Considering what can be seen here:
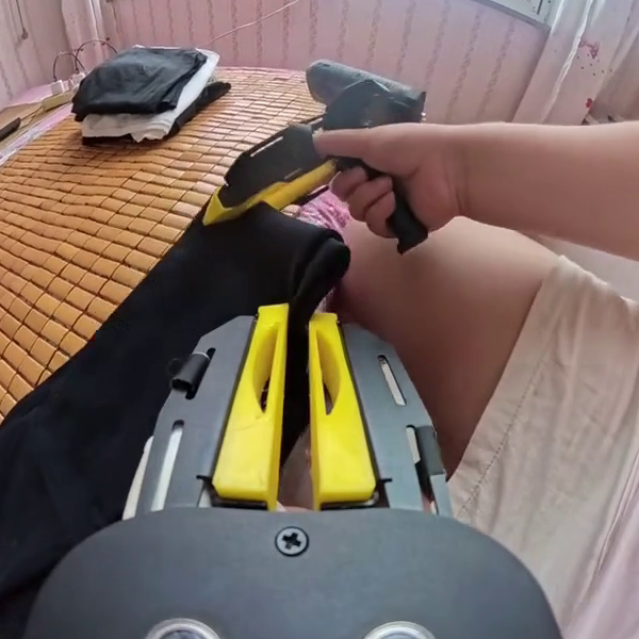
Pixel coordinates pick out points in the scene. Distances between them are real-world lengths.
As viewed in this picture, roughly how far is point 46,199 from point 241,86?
1.846ft

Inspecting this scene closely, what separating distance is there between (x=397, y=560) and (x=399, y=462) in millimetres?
26

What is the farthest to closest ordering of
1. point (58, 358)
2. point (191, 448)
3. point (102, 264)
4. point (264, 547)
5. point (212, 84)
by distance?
point (212, 84) > point (102, 264) > point (58, 358) > point (191, 448) > point (264, 547)

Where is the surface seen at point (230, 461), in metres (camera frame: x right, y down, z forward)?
(-0.021, 0.034, 0.065)

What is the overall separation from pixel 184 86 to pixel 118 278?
1.585ft

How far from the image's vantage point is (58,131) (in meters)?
0.511

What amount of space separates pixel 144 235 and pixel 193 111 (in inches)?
15.32

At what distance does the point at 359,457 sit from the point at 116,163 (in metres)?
0.604

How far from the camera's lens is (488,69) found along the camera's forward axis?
861 millimetres

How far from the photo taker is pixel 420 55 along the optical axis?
91.5 cm

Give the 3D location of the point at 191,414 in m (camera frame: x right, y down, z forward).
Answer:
(-0.034, 0.026, 0.074)

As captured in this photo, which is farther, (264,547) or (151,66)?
(151,66)

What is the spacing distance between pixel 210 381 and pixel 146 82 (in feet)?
2.242

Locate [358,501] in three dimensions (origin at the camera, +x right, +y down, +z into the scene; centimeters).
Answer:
(0.9, 4.2, 6.2)

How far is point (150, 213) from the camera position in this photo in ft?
1.167

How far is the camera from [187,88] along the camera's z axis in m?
0.481

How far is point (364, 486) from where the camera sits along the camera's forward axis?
0.206 feet

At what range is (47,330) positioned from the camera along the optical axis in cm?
25.3

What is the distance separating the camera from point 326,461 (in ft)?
0.223

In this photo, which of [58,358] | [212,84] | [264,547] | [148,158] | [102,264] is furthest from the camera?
[212,84]

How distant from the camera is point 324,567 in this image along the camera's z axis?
4.3cm

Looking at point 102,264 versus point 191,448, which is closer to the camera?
point 191,448

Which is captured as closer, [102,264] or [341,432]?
[341,432]
